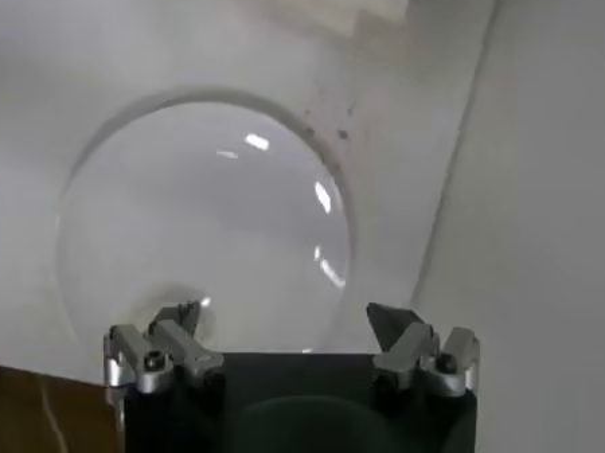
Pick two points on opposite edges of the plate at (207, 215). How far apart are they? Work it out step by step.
Actual size ≈ 31.5 cm
Edge pixels: (62, 222), (347, 228)
Apparent size = √((347 - 62)² + (228 - 222)²) = 285 px
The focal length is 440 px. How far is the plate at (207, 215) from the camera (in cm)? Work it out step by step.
Distance from the camera = focal length × actual size / apparent size = 440 × 31.5 / 285 = 48.6 cm
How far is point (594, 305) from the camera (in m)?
0.344
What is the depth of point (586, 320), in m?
0.346
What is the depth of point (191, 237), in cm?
48.9
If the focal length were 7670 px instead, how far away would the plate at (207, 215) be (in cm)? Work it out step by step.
Distance from the camera = focal length × actual size / apparent size = 7670 × 31.5 / 285 = 847.7 cm
